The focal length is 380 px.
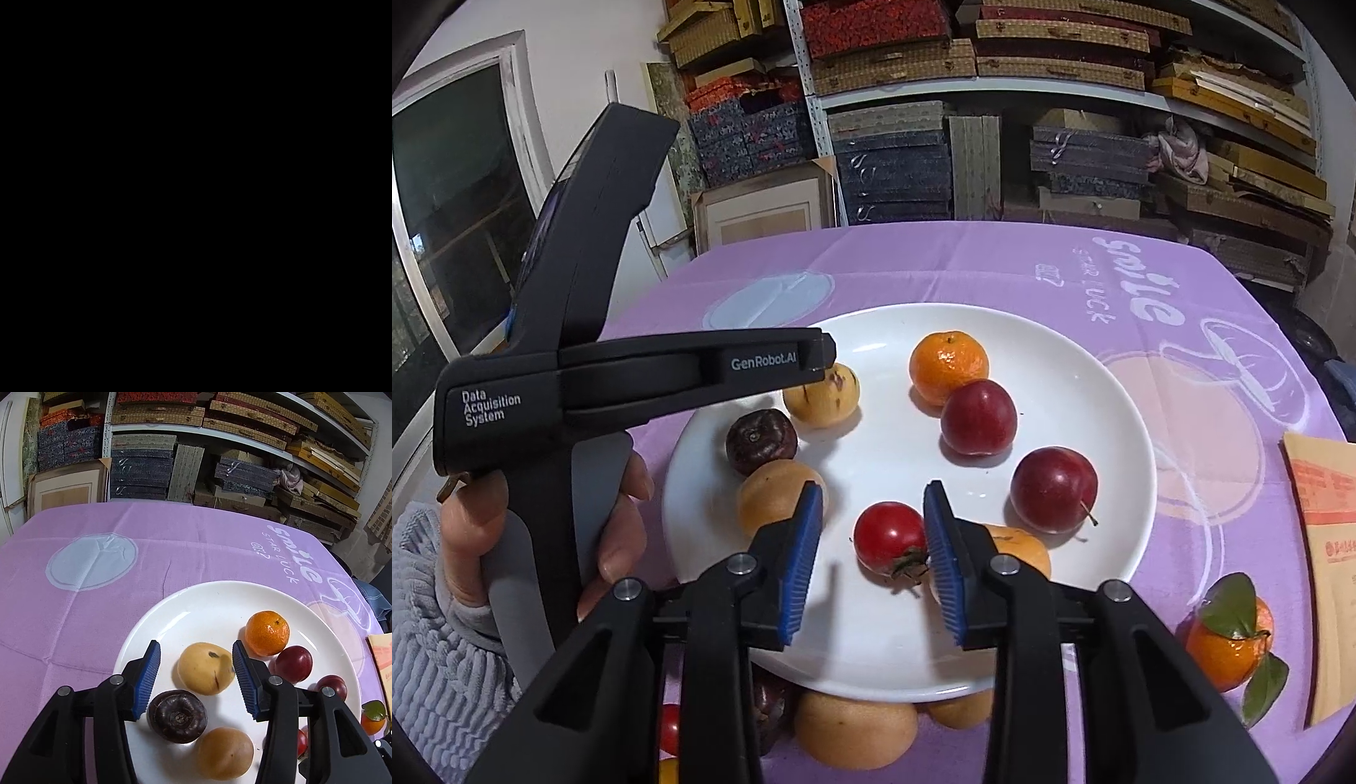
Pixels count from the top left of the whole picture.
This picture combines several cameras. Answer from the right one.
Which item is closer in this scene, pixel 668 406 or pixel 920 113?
pixel 668 406

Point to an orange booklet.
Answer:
[1337, 548]

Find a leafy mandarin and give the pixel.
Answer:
(1230, 641)

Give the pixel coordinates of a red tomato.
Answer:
(890, 538)

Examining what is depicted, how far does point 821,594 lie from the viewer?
15.3cm

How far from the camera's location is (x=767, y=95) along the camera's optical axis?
1.243 m

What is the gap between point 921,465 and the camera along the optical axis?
0.207 meters

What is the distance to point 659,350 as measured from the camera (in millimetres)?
81

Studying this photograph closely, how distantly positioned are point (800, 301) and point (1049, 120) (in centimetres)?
112.7

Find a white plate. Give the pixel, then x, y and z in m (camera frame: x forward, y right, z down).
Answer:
(1094, 374), at (0.203, 0.133, -0.011)

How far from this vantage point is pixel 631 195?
0.082m

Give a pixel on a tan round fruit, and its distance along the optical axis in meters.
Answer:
[776, 496], 0.163 meters

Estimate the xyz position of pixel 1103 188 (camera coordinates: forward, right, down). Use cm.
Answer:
(92.6, 73.4, -65.1)

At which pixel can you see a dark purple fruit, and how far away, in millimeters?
(761, 440), 201 millimeters

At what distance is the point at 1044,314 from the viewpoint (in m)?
0.322

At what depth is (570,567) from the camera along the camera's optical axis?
82 mm

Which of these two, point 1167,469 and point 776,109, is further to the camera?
point 776,109

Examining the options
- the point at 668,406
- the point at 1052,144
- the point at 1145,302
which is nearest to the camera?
the point at 668,406

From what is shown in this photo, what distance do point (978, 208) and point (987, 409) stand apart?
1.214 m

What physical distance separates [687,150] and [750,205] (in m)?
0.500

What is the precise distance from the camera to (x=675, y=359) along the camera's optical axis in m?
0.086

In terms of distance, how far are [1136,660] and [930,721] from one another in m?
0.117

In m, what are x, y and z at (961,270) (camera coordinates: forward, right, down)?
(0.413, 0.099, -0.139)
